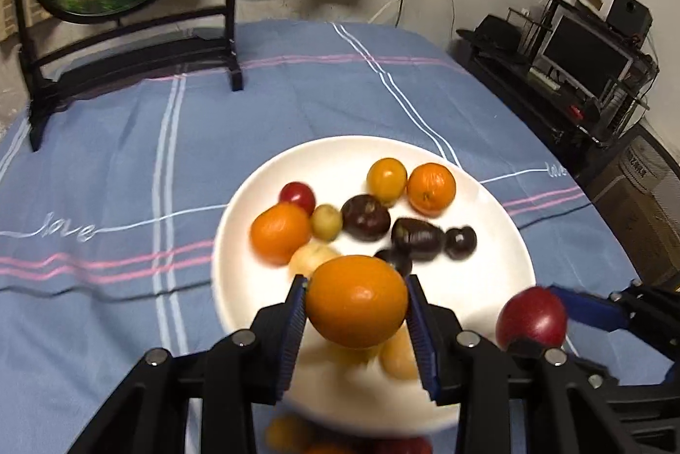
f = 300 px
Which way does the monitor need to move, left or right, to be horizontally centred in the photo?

left

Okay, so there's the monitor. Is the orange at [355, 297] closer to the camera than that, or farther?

closer

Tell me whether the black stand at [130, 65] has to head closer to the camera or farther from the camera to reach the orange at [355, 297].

closer

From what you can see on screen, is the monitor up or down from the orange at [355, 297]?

up

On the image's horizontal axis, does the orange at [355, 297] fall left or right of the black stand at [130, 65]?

right

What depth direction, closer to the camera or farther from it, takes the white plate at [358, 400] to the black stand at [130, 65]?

farther

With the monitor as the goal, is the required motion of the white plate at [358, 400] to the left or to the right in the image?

right

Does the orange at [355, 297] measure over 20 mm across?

yes

